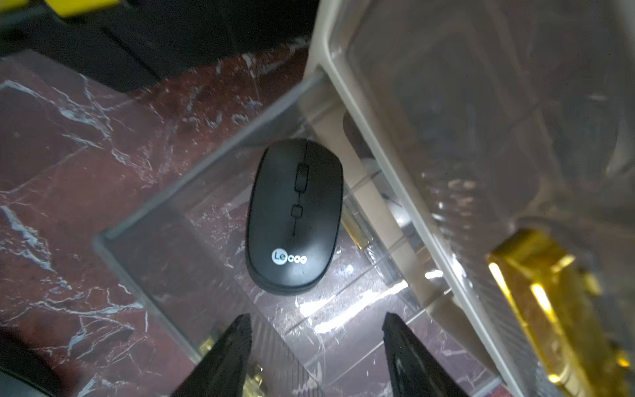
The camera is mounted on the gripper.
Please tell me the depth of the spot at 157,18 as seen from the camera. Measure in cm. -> Around 14.5 cm
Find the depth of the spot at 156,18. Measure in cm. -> Around 14.4 cm
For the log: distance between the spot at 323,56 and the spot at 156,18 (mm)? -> Around 135 mm
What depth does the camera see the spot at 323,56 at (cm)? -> Around 8.6 cm
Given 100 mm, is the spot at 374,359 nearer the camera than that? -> No
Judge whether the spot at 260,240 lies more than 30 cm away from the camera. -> No
